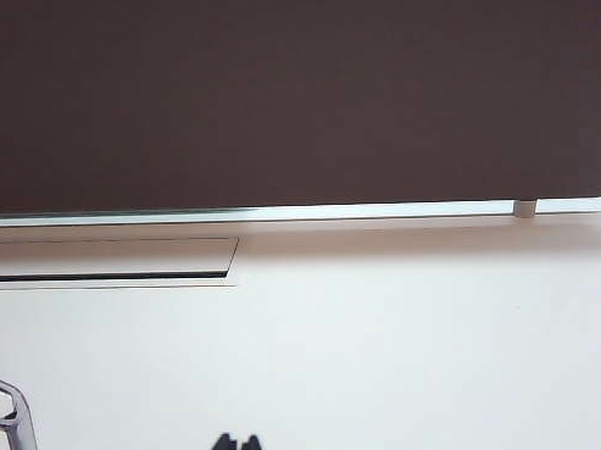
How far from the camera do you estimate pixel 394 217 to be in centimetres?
65.5

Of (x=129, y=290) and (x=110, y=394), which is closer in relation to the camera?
(x=110, y=394)

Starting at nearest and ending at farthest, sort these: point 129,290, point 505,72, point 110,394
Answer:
point 110,394 < point 129,290 < point 505,72

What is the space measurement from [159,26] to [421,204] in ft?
1.119

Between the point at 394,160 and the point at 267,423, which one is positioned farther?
the point at 394,160

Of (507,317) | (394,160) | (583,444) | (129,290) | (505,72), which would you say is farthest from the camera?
(394,160)

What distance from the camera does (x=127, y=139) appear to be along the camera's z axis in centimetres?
60.5

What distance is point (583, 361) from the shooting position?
0.392 metres

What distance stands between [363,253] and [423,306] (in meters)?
0.115

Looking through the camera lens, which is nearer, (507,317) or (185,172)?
(507,317)

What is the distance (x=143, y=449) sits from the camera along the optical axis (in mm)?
327

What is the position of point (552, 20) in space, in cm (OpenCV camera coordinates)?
(23.5, -19.1, 52.9)

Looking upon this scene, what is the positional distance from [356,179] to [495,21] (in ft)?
0.666

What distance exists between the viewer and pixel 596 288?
1.596ft

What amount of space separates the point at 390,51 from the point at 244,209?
0.243 metres

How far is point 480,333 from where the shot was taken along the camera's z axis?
1.407ft

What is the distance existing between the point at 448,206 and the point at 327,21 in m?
0.254

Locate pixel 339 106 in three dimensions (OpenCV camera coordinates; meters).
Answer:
(0.040, -0.122, 0.577)

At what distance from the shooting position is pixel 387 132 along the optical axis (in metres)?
0.587

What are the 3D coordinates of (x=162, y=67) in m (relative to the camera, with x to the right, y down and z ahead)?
(-0.140, -0.159, 0.567)

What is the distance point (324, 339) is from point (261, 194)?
9.60 inches

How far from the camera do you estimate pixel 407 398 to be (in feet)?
1.189

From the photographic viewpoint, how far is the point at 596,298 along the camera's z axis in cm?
47.1
